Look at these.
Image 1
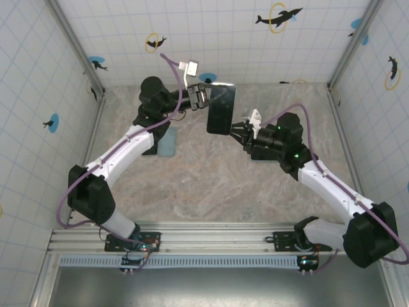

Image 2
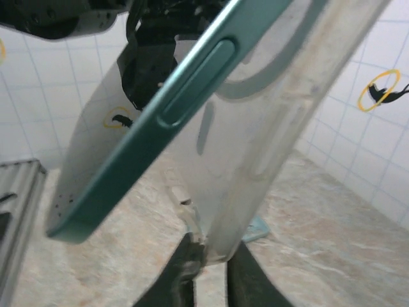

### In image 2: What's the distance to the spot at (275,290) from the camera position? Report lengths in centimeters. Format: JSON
{"answer_cm": 5.7}

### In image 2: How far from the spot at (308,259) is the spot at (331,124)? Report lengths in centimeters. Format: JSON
{"answer_cm": 38.0}

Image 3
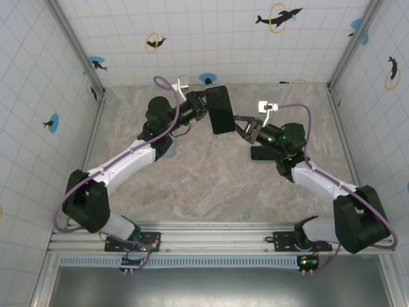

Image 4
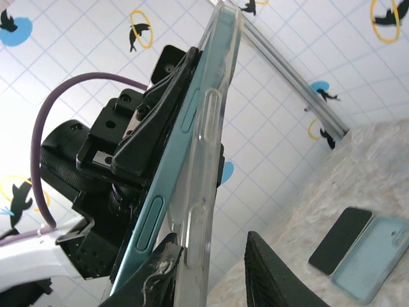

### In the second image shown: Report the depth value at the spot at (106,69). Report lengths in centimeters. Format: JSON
{"answer_cm": 63.5}

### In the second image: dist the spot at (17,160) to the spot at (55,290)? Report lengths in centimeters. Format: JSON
{"answer_cm": 44.3}

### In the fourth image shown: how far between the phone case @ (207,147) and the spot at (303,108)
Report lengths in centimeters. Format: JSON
{"answer_cm": 80.0}

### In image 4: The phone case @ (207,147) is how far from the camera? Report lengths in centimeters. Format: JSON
{"answer_cm": 10.1}

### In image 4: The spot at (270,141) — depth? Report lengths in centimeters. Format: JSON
{"answer_cm": 80.1}

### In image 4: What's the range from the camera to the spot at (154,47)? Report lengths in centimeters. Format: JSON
{"answer_cm": 73.6}

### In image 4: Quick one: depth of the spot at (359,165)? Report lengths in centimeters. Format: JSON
{"answer_cm": 60.6}

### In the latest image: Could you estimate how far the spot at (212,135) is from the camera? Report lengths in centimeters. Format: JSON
{"answer_cm": 10.1}

